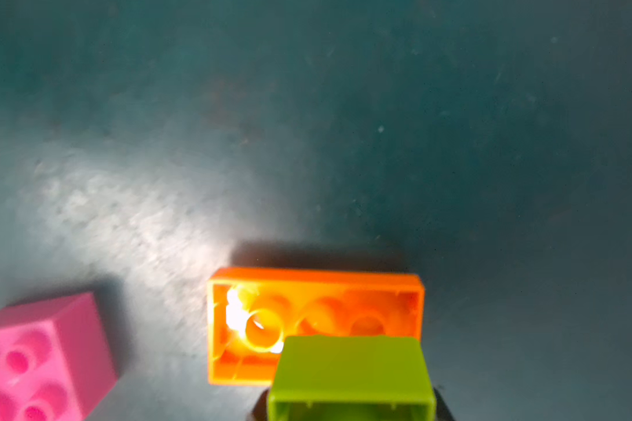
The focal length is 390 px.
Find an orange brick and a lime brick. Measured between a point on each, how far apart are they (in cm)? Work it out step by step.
Orange brick: pixel (316, 308), depth ≈ 11.5 cm
Lime brick: pixel (351, 368), depth ≈ 8.1 cm
Gap across the image ≈ 1.0 cm
Depth gap = 11.5 - 8.1 = 3.4 cm
Straight-line distance = √(gap across the image² + depth gap²) = √(1.0² + 3.4²) = 3.5 cm
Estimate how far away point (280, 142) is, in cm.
12.6
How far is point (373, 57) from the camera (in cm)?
12.3
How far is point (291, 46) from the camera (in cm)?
12.2
